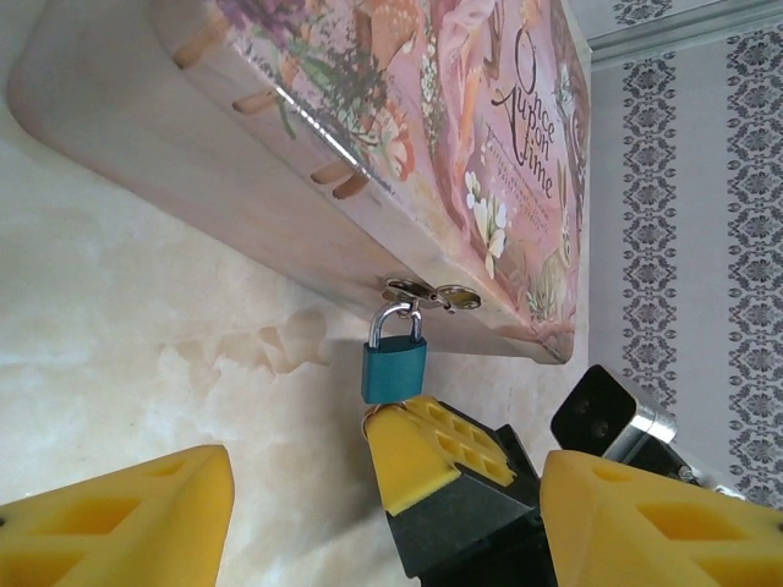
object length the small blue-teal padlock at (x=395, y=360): 4 centimeters
